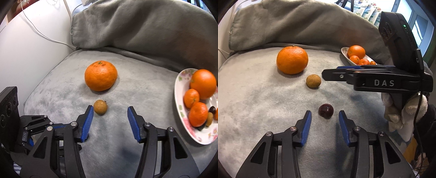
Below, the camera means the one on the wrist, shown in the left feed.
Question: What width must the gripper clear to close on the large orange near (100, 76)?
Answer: about 7.3 centimetres

